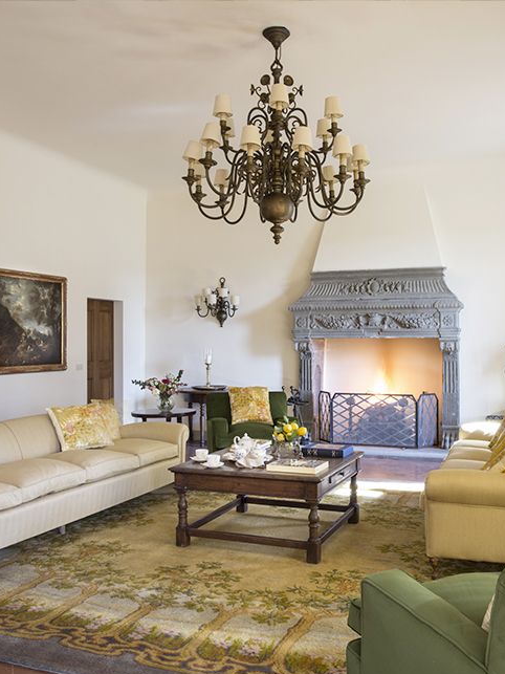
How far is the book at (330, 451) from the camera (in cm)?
459.0
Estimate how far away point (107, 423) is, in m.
5.547
